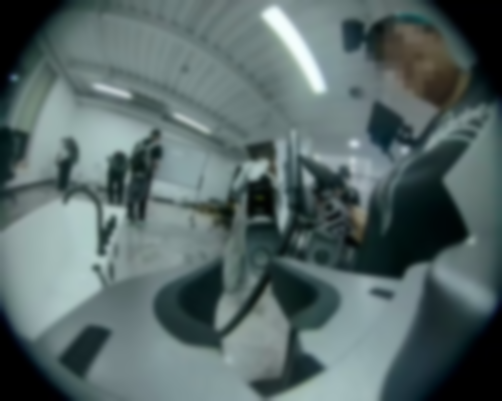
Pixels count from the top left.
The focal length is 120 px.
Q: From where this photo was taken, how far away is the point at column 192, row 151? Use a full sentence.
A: Relative to the camera, the point at column 192, row 151 sits at a depth of 7.6 feet.
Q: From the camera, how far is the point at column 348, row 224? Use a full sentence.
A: Along the camera's viewing axis, the point at column 348, row 224 is 0.6 feet out.
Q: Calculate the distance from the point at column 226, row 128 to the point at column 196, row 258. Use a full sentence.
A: The segment joining the point at column 226, row 128 and the point at column 196, row 258 has a length of 10.8 feet.
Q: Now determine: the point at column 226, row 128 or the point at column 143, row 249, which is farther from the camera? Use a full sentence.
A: Measured from the camera, the farther of the point at column 226, row 128 and the point at column 143, row 249 is the point at column 226, row 128.
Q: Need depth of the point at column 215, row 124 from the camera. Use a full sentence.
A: Along the camera's viewing axis, the point at column 215, row 124 is 9.4 feet out.
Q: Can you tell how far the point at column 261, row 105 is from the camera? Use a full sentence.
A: Along the camera's viewing axis, the point at column 261, row 105 is 5.9 feet out.
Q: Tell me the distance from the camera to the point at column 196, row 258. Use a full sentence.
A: Looking through the camera, the point at column 196, row 258 is about 4.6 feet away.
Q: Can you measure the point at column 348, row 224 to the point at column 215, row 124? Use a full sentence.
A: The point at column 215, row 124 lies at a distance from the point at column 348, row 224 of about 11.8 feet.
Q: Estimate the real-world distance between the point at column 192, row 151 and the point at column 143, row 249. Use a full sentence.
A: The 3D distance between the point at column 192, row 151 and the point at column 143, row 249 comes to 6.7 feet.
